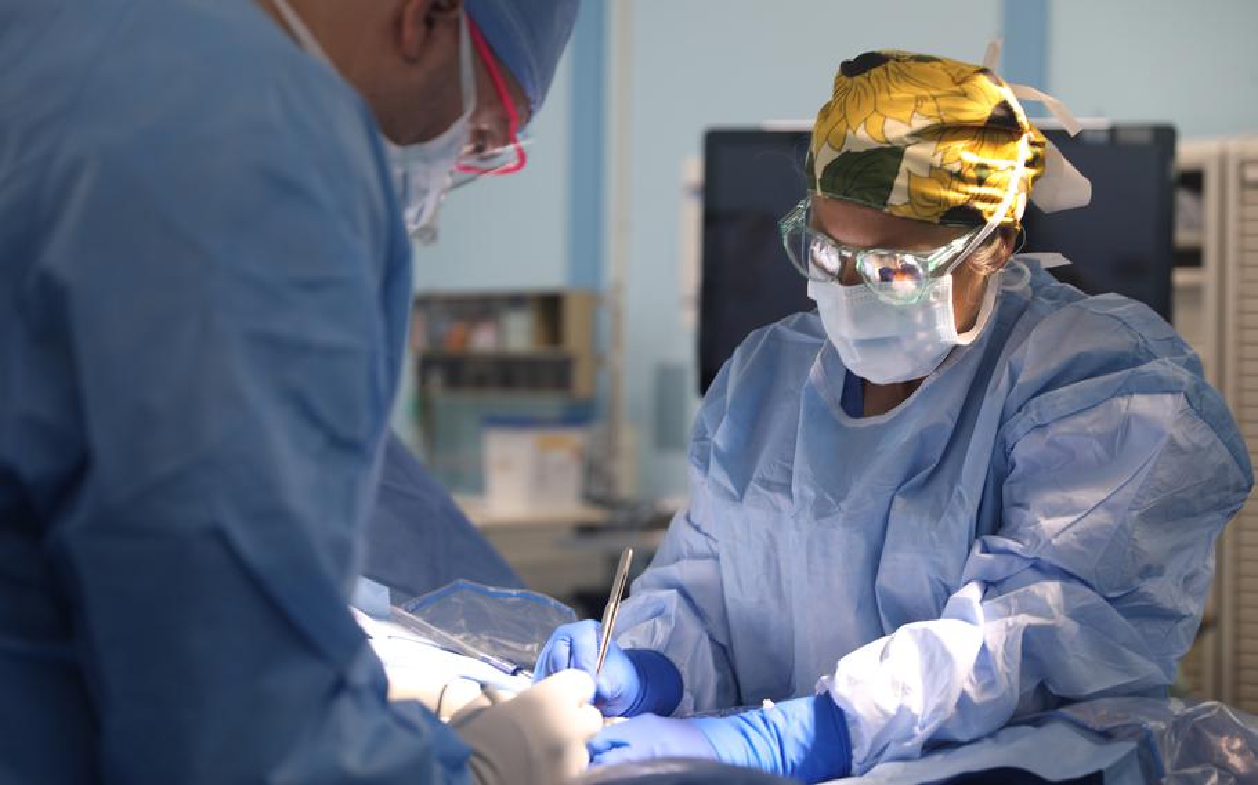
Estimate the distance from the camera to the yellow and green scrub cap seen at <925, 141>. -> Approximately 150 centimetres.
